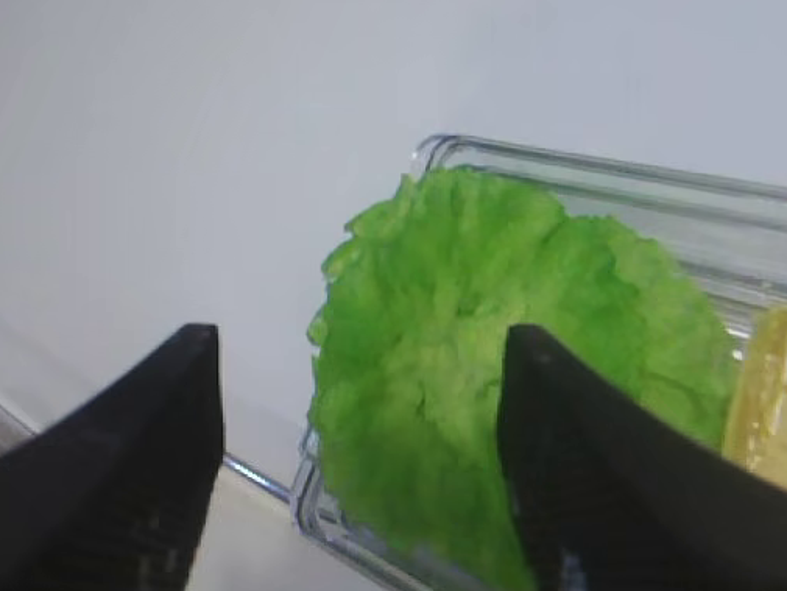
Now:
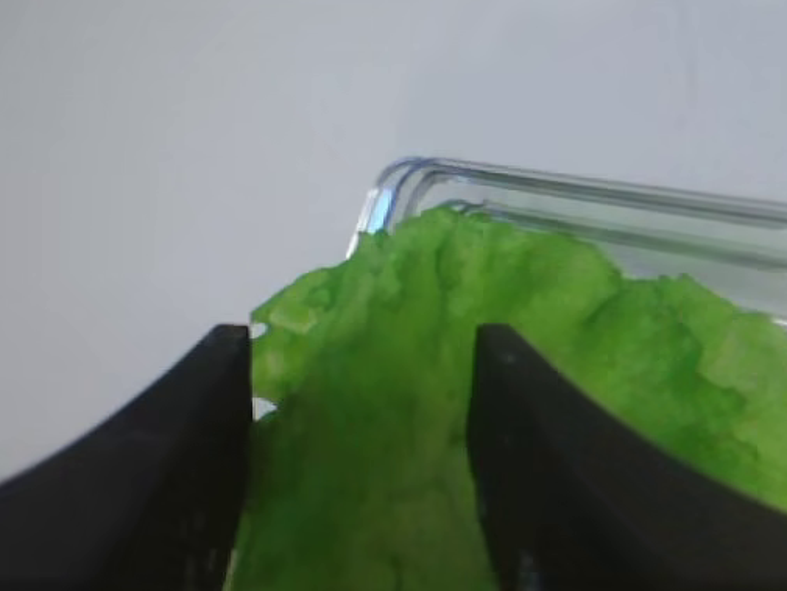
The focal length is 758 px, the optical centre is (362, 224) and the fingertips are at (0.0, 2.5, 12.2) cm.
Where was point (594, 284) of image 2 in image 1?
[547, 216]
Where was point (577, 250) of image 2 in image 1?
[536, 194]
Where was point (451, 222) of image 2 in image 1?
[460, 173]
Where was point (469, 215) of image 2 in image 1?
[474, 172]
